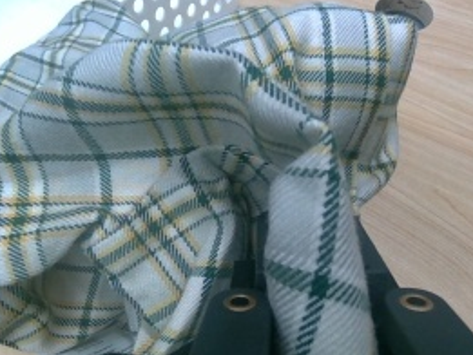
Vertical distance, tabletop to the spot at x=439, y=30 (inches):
0.0
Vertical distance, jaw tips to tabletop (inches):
4.9
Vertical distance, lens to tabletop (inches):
9.0
